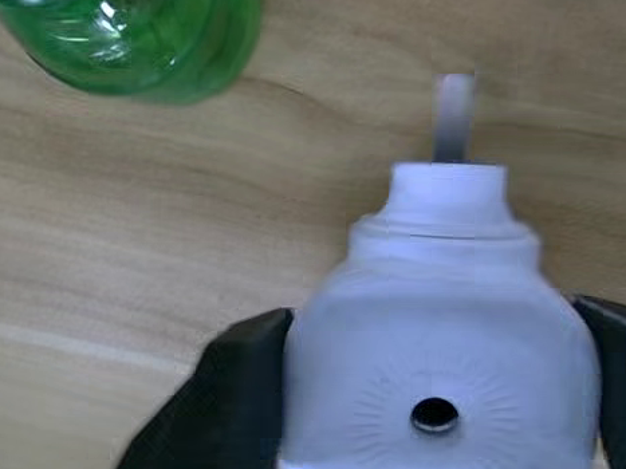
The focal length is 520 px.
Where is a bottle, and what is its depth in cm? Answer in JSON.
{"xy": [149, 22], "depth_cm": 9.1}
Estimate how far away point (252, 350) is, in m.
0.080
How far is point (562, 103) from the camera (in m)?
0.114
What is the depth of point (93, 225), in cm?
12.9
